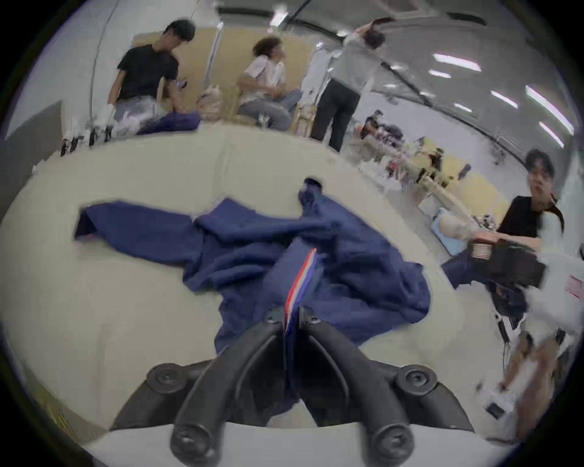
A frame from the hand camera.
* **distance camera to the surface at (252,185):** 0.394 metres
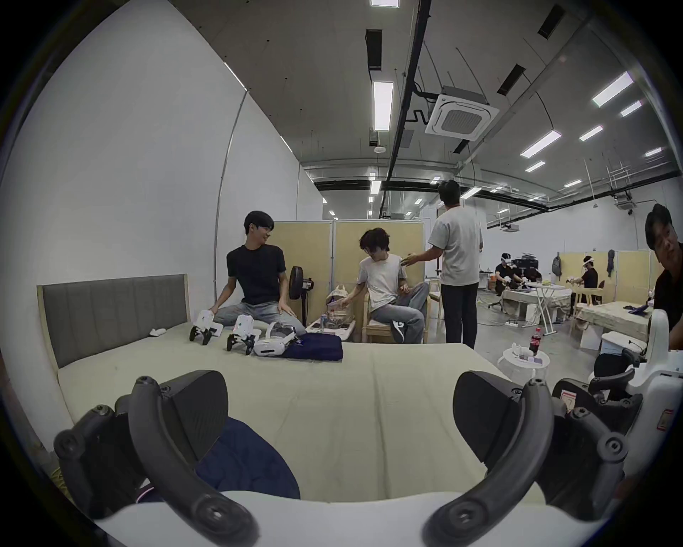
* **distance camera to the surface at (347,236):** 2.158 metres
